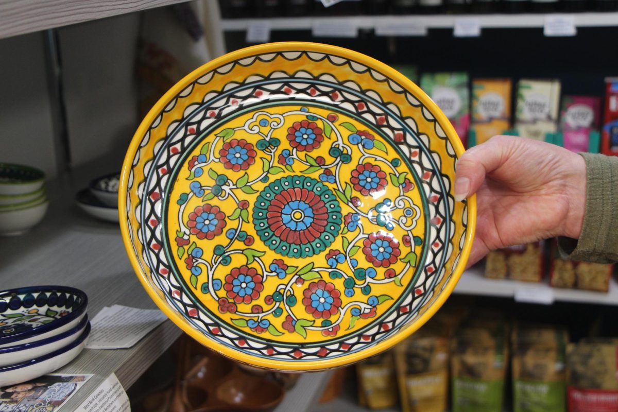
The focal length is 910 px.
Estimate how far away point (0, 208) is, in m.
0.826
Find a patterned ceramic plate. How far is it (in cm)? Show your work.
Location: (294, 206)
Edge pixels: (121, 176), (470, 235)
Size in the image = √((470 - 121)² + (235 - 176)²) = 354 px
Physical size ≈ 27.0 cm
Depth = focal length × physical size / size in the image = 910 × 27.0 / 354 = 69.4 cm
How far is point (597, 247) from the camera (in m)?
0.780
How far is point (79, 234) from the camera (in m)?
0.865
